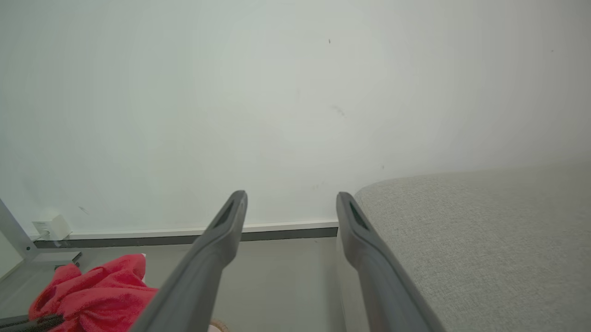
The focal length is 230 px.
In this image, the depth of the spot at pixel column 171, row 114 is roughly 61 cm.
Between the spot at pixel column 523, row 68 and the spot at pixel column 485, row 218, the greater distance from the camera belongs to the spot at pixel column 523, row 68.
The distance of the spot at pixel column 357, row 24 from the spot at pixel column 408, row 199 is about 42 cm.
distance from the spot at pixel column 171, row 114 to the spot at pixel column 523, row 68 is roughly 91 cm
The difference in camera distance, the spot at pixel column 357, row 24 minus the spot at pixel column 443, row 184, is 13 cm.
